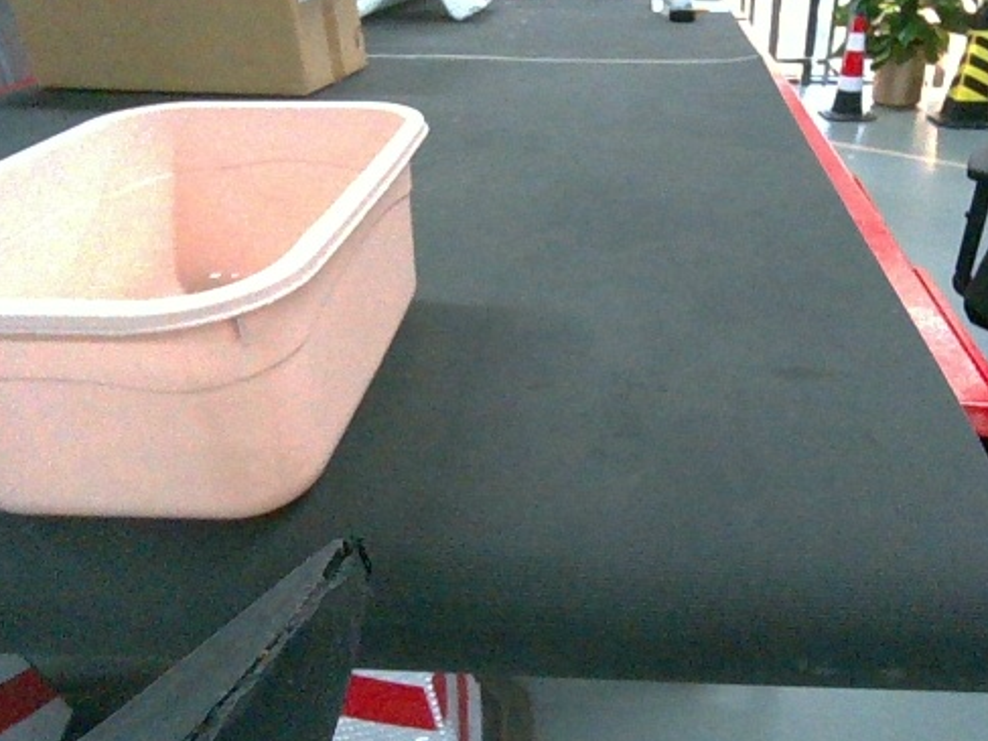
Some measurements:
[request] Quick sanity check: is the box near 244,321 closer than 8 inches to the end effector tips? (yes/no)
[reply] No
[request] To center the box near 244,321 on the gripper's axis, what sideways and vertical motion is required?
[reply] Left 6.8 inches / down 3.3 inches
